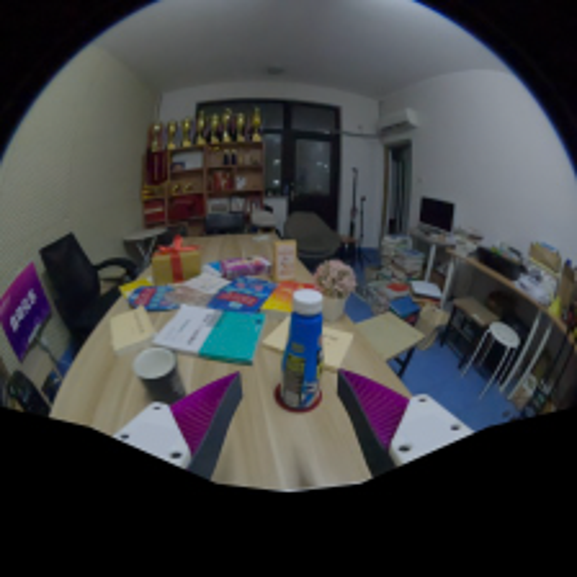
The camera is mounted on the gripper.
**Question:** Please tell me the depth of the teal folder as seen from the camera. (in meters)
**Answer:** 0.53

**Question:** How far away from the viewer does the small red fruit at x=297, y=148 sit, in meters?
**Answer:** no small red fruit in this image

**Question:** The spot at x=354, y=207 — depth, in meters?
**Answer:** 3.58

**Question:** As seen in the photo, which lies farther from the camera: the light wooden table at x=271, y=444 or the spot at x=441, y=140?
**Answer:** spot at x=441, y=140

